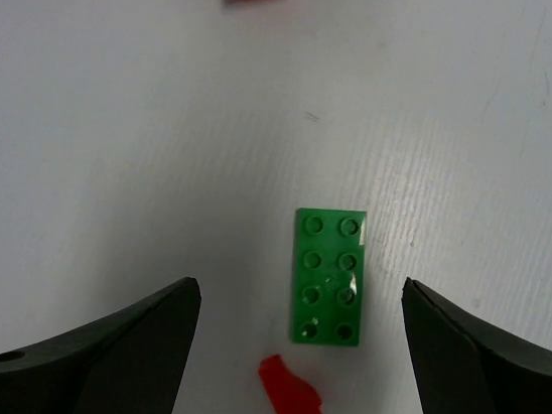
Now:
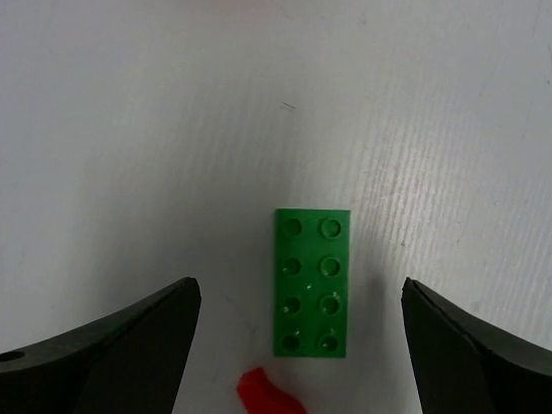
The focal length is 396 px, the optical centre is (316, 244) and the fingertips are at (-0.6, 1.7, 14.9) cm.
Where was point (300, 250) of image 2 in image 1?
[321, 245]
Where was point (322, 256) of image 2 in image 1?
[341, 252]
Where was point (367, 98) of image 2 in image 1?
[383, 112]
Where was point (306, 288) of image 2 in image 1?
[325, 281]
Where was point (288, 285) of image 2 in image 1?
[309, 277]
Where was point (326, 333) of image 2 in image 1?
[342, 323]
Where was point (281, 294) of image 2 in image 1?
[302, 286]
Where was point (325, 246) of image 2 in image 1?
[343, 243]
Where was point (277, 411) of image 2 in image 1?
[295, 393]
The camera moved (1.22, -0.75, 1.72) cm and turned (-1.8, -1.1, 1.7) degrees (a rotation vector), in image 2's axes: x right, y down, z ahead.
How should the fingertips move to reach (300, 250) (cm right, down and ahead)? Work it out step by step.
In image 1: (321, 245)
Lens distortion: small
Without the rotation = (321, 245) rotated by (1.8, 1.1, -1.7) degrees = (328, 232)
Shift in x = 328 - 300 = 28 px
Pixels from centre = 328 - 316 = 12 px
Depth = (focal length * move right - pixels from centre * move ahead) / shift = (396 * 1.22 - 12 * 1.72) / 28 = (483.12 - 20.64) / 28 = 462.48 / 28 = 16.5 cm
Right of the camera = (x - centre x) * depth / focal length = (300 - 316) * 16.5 / 396 = -0.7 cm
Down from the camera = (y - centre y) * depth / focal length = (250 - 244) * 16.5 / 396 = 0.2 cm
From the fingertips = (right, down, depth) - fingertips = (-0.7, 0.2, 16.5) - (-0.6, 1.7, 14.9) = (-0.1, -1.5, 1.6) cm
Between the fingers? no
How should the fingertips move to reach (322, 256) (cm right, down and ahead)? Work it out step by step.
In image 1: (341, 252)
Lens distortion: small
Without the rotation = (341, 252) rotated by (1.8, 1.1, -1.7) degrees = (349, 239)
Shift in x = 349 - 322 = 27 px
Pixels from centre = 349 - 316 = 33 px
Depth = (focal length * move right - pixels from centre * move ahead) / shift = (396 * 1.22 - 33 * 1.72) / 27 = (483.12 - 56.76) / 27 = 426.36 / 27 = 15.8 cm
Right of the camera = (x - centre x) * depth / focal length = (322 - 316) * 15.8 / 396 = 0.2 cm
Down from the camera = (y - centre y) * depth / focal length = (256 - 244) * 15.8 / 396 = 0.5 cm
From the fingertips = (right, down, depth) - fingertips = (0.2, 0.5, 15.8) - (-0.6, 1.7, 14.9) = (0.8, -1.2, 0.9) cm
Between the fingers? maybe
